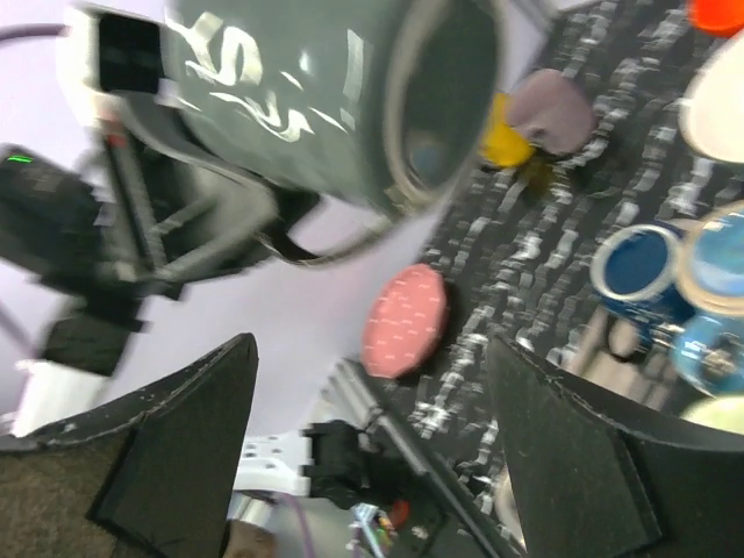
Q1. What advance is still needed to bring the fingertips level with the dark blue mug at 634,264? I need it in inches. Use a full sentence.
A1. In the gripper's forward direction, the gap from the tips to the dark blue mug at 634,264 measures 6.8 inches.

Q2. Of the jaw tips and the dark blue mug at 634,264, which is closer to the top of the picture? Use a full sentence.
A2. The dark blue mug at 634,264 is nearer the top of the picture than the jaw tips.

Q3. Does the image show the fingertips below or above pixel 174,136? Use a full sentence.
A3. The fingertips appear below pixel 174,136 in the image.

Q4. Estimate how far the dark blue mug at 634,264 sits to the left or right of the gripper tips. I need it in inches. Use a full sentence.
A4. Measured left/right from the fingertips, the dark blue mug at 634,264 sits 8.5 inches right.

